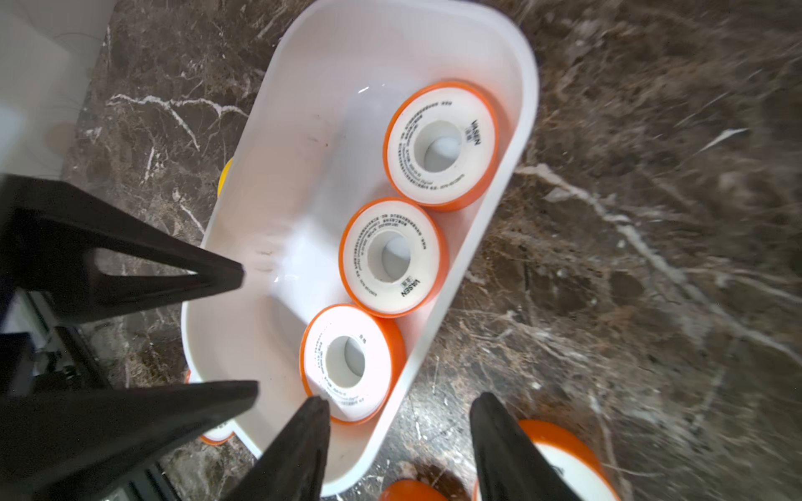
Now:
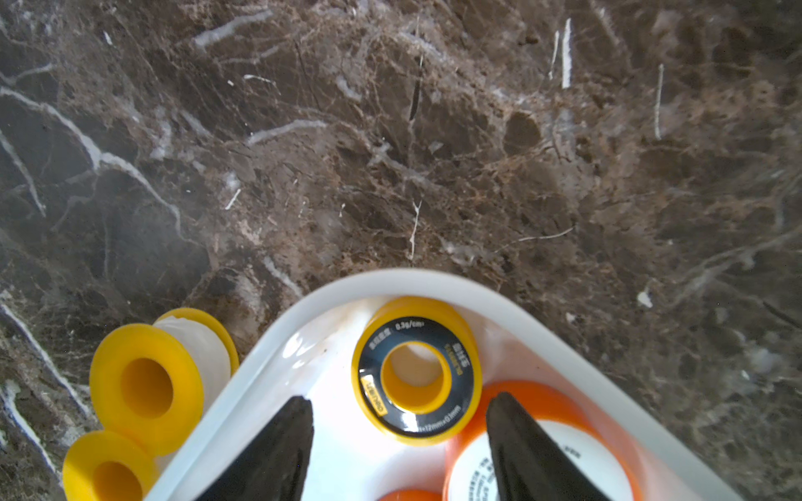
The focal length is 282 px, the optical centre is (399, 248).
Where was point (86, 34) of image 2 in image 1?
[216, 60]
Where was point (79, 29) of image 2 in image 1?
[213, 59]
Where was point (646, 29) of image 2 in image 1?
out of view
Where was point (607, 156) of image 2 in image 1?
out of view
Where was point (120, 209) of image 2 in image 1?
[230, 130]
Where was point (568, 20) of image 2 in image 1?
out of view
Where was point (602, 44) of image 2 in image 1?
out of view
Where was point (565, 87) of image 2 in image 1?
out of view
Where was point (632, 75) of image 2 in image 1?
out of view
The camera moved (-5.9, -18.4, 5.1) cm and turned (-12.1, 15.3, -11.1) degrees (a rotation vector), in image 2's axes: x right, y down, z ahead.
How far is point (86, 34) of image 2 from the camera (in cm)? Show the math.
Same point in image 1: (216, 60)
Lens distortion: small, but non-square pixels can throw off triangulation
Estimated depth ≈ 14.7 cm
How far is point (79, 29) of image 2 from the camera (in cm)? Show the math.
Same point in image 1: (213, 59)
Lens distortion: small, but non-square pixels can throw off triangulation
Estimated depth ≈ 14.7 cm
